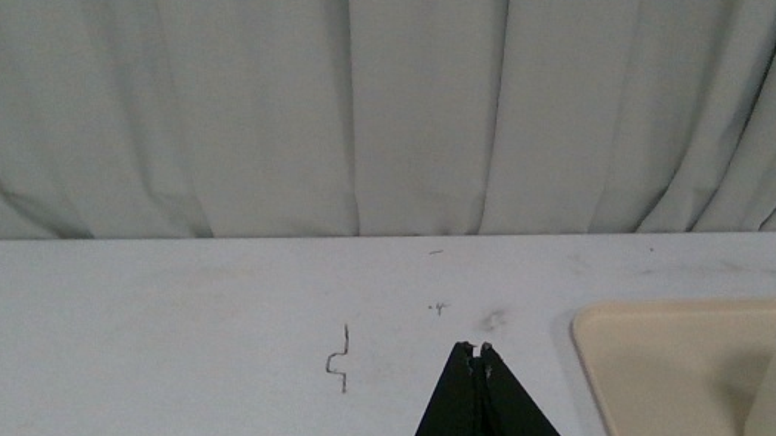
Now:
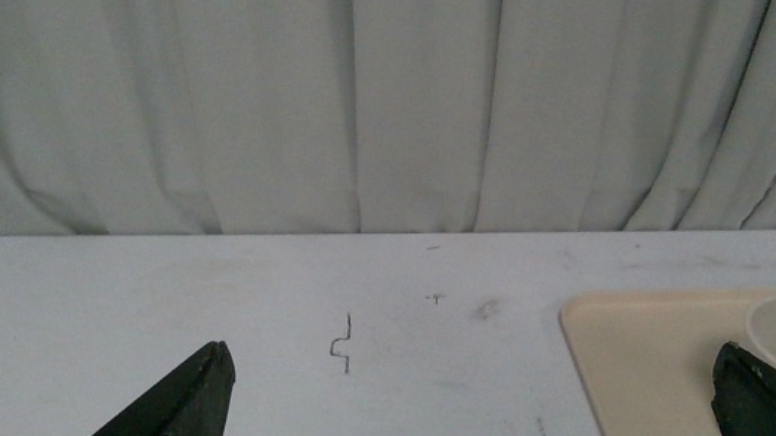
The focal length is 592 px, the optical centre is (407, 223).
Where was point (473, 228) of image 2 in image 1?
[478, 230]
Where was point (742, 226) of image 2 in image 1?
[762, 228]
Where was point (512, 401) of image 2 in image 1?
hidden
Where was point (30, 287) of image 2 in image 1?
[9, 297]
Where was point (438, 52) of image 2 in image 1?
[441, 45]
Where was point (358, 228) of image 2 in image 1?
[357, 231]
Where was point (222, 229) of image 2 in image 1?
[213, 233]
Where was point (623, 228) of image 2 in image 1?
[636, 230]
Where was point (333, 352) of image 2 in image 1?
[329, 369]
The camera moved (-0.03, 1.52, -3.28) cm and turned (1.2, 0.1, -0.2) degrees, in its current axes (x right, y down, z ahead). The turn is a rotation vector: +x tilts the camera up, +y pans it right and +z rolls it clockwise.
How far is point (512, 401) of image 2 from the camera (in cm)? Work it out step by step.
In image 1: hidden, so can't triangulate
Estimated depth ≈ 42.5 cm
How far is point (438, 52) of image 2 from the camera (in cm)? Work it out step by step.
In image 1: (441, 45)
Lens distortion: small
Corrected for the turn = (441, 45) rotated by (-1.2, -0.1, 0.2) degrees = (440, 59)
Disparity in y = 59 - 52 = 7 px, too small to triangulate
Estimated depth ≈ 48.6 cm
